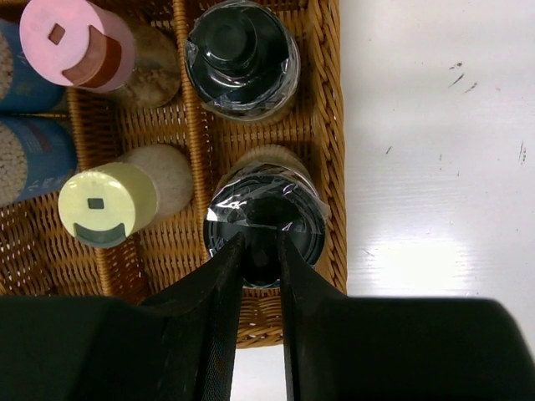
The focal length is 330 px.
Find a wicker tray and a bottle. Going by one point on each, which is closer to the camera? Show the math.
Wicker tray: pixel (43, 262), depth ≈ 31.1 cm
Bottle: pixel (242, 52), depth ≈ 13.5 cm
Depths: 13.5 < 31.1
Closer to the camera: bottle
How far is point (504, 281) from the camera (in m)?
0.314
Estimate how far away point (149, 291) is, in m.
0.321
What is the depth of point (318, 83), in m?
0.222
